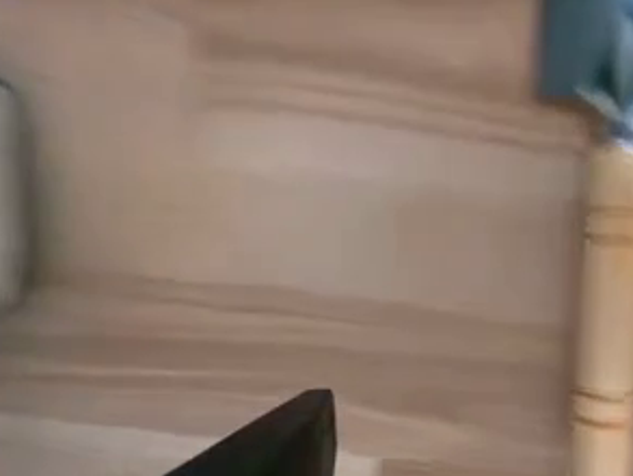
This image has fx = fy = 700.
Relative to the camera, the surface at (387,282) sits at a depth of 20.4 centimetres.
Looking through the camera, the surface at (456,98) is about 18.8 centimetres away.
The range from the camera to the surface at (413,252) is 20.0 centimetres.
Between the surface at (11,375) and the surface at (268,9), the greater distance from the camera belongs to the surface at (11,375).
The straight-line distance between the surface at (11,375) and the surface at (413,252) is 13.8 centimetres.
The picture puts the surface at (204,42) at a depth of 20.5 centimetres.
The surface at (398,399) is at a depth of 21.1 centimetres.
